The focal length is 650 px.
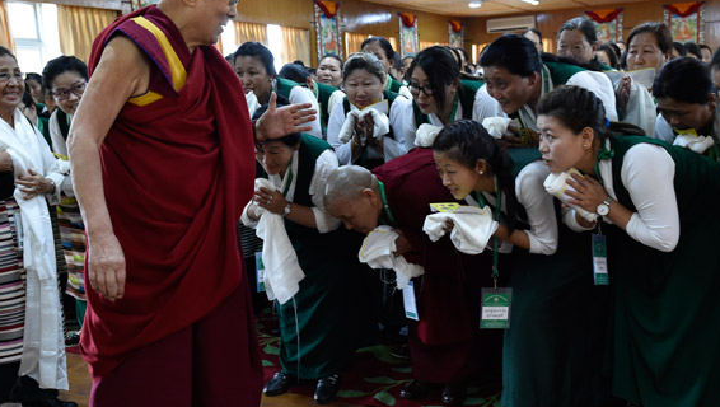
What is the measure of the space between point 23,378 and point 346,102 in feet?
6.30

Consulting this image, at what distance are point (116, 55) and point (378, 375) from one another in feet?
5.67

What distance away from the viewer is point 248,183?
187cm

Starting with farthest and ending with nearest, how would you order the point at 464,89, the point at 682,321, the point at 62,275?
the point at 62,275
the point at 464,89
the point at 682,321

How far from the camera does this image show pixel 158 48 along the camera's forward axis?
1614 millimetres

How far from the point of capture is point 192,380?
5.98 feet

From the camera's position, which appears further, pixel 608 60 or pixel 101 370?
pixel 608 60

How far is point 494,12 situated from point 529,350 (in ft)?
43.3

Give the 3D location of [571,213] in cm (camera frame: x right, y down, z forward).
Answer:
(68, 3, 208)

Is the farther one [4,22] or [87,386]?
[4,22]

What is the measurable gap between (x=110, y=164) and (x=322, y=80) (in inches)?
127

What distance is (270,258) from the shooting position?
99.7 inches

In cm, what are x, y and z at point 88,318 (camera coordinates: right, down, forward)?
(-71, 30, 173)

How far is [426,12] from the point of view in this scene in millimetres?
13731

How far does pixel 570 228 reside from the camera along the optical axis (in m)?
2.15

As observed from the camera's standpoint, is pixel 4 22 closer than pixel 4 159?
No

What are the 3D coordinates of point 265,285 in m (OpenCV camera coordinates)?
(-0.38, 0.33, 2.61)

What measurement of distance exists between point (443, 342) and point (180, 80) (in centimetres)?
134

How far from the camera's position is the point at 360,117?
9.87 feet

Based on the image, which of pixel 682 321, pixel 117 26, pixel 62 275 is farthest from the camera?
pixel 62 275

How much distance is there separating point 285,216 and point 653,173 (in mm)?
1359

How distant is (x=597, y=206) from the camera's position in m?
1.88

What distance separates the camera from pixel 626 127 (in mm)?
2031
